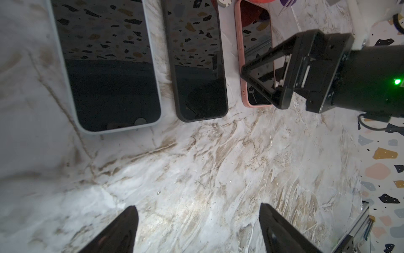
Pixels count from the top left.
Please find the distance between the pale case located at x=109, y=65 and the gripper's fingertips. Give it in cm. 14.0
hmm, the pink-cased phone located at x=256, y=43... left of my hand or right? right
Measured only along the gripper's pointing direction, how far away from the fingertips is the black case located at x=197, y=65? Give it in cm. 12.4
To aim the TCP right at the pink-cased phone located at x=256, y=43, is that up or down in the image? up
